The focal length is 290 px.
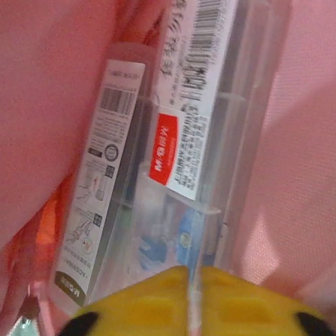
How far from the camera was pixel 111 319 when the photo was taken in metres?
0.070

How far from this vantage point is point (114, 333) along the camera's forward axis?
65 mm

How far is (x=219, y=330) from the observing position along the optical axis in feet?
0.212

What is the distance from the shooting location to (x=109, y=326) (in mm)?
67

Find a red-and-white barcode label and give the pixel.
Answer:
[178, 143]

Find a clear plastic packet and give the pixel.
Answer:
(224, 135)

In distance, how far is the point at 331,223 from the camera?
8.3 centimetres

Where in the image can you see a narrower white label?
(99, 188)
